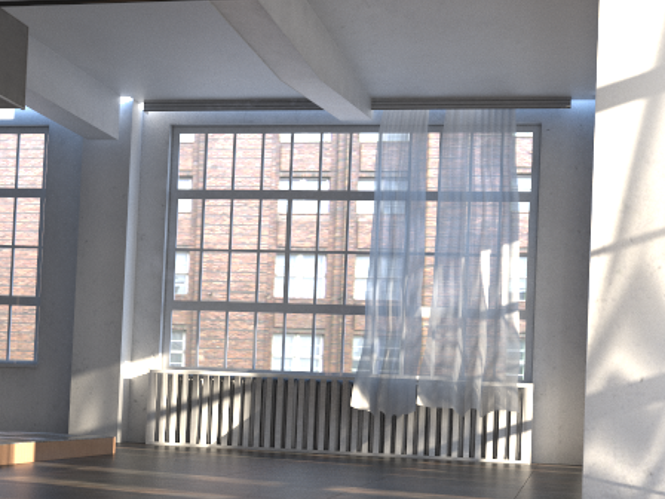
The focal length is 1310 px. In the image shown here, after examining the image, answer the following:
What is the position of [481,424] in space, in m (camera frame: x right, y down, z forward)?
(1.61, 1.89, 14.17)

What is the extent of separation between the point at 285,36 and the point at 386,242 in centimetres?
461

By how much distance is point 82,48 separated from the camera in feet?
43.0

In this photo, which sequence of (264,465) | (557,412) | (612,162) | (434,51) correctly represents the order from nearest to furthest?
1. (612,162)
2. (264,465)
3. (434,51)
4. (557,412)

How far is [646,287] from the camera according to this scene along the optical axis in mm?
5648

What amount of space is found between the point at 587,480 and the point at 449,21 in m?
6.87

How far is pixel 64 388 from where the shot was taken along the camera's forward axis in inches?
608

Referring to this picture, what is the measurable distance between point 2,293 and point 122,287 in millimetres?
1671

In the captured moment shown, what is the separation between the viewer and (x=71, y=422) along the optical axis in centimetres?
1500

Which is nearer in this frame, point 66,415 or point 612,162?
point 612,162

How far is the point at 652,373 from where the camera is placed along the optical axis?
560cm

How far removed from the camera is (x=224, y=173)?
15.4m

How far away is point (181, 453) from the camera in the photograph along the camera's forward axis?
12966 millimetres

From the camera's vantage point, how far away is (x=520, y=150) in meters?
14.8

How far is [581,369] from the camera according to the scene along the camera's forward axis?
47.2 ft

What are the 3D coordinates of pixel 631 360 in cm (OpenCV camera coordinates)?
(127, 47, 562)

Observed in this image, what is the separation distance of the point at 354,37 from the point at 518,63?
70.0 inches

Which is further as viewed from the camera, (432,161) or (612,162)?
(432,161)

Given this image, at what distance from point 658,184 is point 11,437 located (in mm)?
7202

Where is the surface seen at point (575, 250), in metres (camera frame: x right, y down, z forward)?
(2.65, 0.02, 14.55)

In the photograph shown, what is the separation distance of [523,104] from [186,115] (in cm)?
392

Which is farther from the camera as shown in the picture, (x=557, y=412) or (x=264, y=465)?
(x=557, y=412)

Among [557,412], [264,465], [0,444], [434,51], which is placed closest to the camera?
[0,444]
